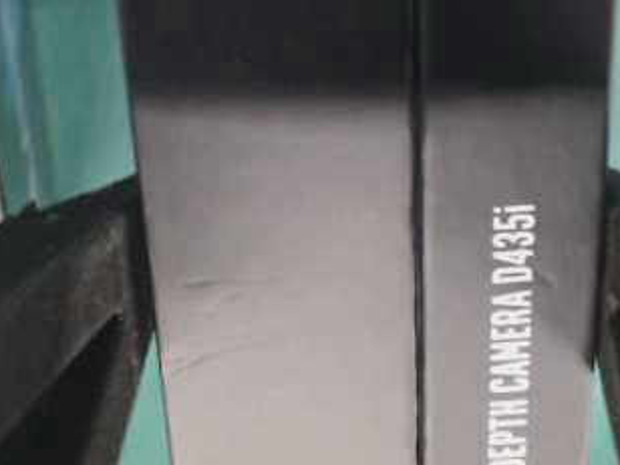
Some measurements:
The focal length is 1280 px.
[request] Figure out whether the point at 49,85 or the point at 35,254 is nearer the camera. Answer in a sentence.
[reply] Of the point at 35,254 and the point at 49,85, the shallower in depth is the point at 35,254.
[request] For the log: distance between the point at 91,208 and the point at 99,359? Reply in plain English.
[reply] Straight-line distance, the point at 91,208 to the point at 99,359: 17 mm.
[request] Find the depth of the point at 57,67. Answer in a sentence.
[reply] The depth at the point at 57,67 is 282 mm.
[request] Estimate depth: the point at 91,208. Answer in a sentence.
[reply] The point at 91,208 has a depth from the camera of 148 mm.
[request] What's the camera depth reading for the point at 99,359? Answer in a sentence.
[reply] The distance from the camera to the point at 99,359 is 149 mm.
